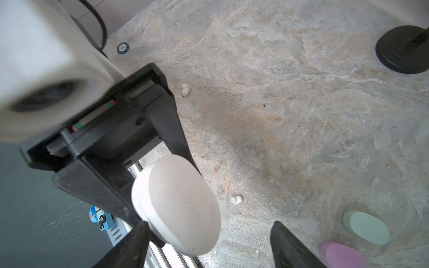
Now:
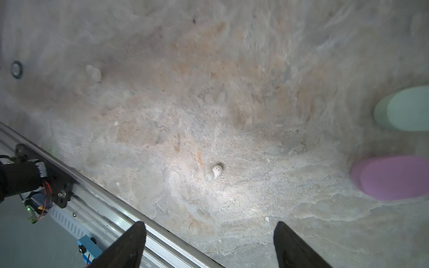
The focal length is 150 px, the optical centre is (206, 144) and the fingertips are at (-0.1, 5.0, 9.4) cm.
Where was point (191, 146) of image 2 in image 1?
[226, 174]
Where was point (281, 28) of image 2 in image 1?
[311, 141]
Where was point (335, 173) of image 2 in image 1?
[311, 241]
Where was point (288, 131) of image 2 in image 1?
[293, 200]
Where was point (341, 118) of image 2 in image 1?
[325, 210]
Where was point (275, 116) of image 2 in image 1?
[288, 186]
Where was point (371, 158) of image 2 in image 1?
[334, 242]
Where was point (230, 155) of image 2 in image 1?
[251, 194]
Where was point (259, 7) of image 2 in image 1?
[303, 123]
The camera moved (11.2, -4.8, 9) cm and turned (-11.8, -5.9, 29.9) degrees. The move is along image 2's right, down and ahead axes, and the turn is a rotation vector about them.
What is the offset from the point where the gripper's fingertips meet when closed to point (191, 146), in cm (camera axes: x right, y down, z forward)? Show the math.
Match in image 1: (226, 174)
Lens distortion: small
Corrected for the turn = (226, 174) rotated by (11.8, 5.9, -29.9) degrees = (246, 126)
Shift in x = 246 - 191 = 55 px
Pixels from centre = 246 - 206 = 40 px
Depth = (focal length × move right - pixels from centre × move ahead) / shift = (150 × 11.2 - 40 × 9) / 55 = (1680 - 360) / 55 = 1320 / 55 = 24.0 cm
Right of the camera = (x - centre x) × depth / focal length = (191 - 206) × 24.0 / 150 = -2.4 cm
Down from the camera = (y - centre y) × depth / focal length = (146 - 144) × 24.0 / 150 = 0.3 cm
Offset = (right, down, depth) - fingertips = (-2.4, 0.3, 24.0) - (-0.1, 5.0, 9.4) = (-2.3, -4.7, 14.6) cm
Is that point where the fingertips would close? no
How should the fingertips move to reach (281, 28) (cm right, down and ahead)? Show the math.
Match in image 1: (311, 141)
Lens distortion: small
Corrected for the turn = (311, 141) rotated by (11.8, 5.9, -29.9) degrees = (317, 44)
Shift in x = 317 - 281 = 36 px
Pixels from centre = 317 - 206 = 111 px
Depth = (focal length × move right - pixels from centre × move ahead) / shift = (150 × 11.2 - 111 × 9) / 36 = (1680 - 999) / 36 = 681 / 36 = 18.9 cm
Right of the camera ≈ 9.5 cm
Down from the camera ≈ -13.7 cm
Offset = (right, down, depth) - fingertips = (9.5, -13.7, 18.9) - (-0.1, 5.0, 9.4) = (9.6, -18.7, 9.5) cm
Is that point where the fingertips would close? no
